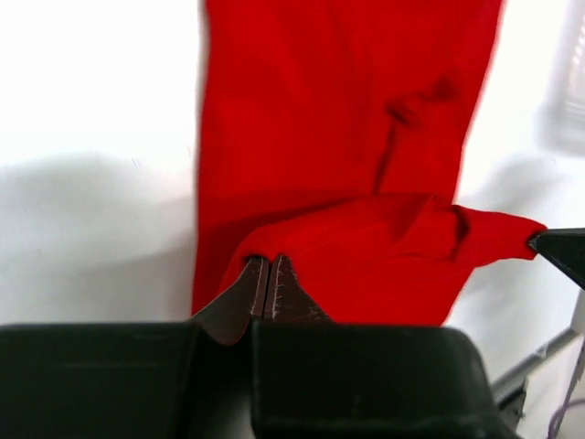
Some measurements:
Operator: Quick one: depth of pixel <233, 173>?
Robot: Somewhere near 19.6 centimetres.
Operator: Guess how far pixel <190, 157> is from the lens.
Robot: It's 18.3 centimetres away.
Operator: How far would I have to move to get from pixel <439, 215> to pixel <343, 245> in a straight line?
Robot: They're about 9.5 centimetres apart.
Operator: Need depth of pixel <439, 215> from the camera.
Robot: The depth is 27.9 centimetres.
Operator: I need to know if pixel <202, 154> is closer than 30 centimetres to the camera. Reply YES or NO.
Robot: YES
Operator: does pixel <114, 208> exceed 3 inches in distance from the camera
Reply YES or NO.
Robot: YES
